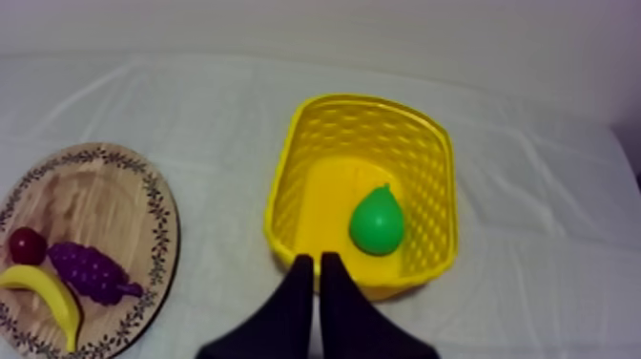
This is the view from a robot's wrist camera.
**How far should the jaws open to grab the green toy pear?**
2.6 inches

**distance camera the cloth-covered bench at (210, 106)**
20.1 inches

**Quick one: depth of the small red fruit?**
12.9 inches

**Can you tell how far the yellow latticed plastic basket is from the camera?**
16.5 inches

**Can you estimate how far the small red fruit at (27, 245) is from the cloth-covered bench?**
12.6 inches

